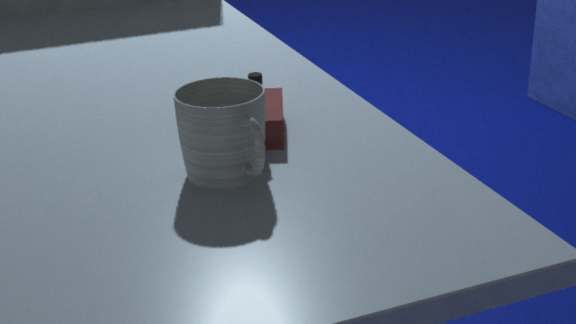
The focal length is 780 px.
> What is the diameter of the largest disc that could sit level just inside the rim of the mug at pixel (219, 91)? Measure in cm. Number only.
9.5
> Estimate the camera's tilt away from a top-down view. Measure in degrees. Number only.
65
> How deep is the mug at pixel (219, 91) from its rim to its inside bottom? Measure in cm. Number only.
9.0
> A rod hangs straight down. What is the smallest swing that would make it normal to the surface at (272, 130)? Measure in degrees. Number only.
90
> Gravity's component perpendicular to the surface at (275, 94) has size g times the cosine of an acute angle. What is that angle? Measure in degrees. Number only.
0
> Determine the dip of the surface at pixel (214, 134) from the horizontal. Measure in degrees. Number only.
88
